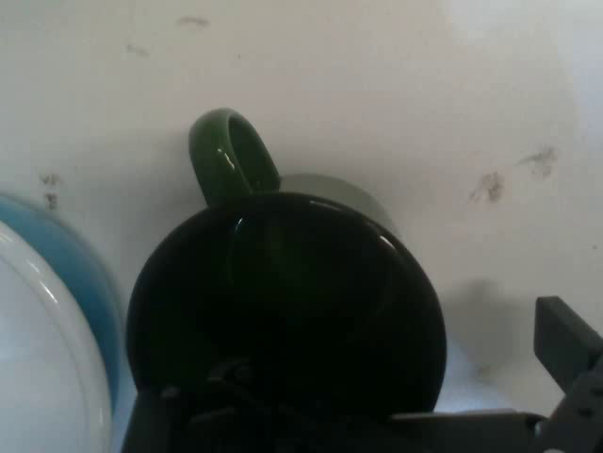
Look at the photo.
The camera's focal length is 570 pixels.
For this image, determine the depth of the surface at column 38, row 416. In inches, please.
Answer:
about 10.1 inches
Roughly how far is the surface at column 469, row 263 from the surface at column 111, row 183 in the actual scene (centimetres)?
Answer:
about 14.9 centimetres
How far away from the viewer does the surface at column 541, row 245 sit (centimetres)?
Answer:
about 22.6 centimetres
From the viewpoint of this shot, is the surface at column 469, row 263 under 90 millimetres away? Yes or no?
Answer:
no
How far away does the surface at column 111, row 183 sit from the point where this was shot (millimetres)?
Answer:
about 234 millimetres
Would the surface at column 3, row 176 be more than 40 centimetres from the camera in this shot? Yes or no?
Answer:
no
